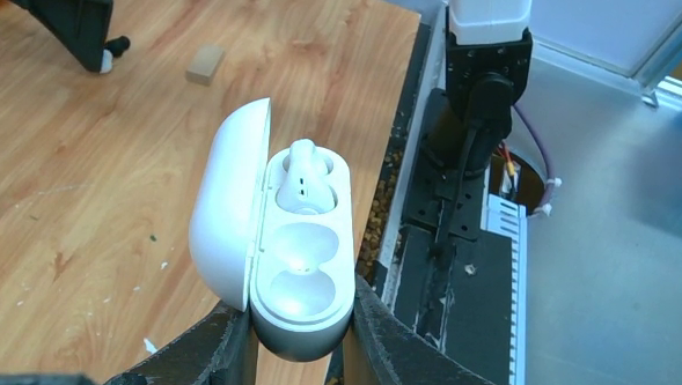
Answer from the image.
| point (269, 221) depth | 4.8in |
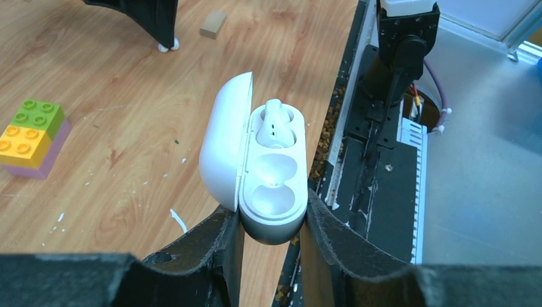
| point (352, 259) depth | 2.9in |
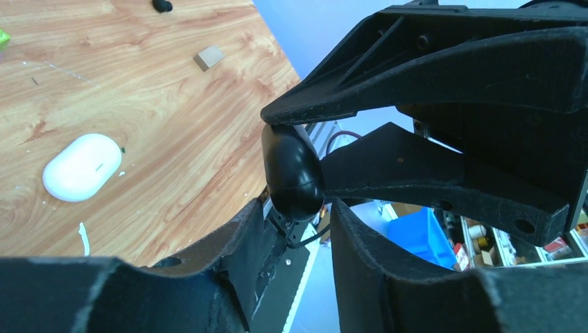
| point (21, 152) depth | 9.2in |
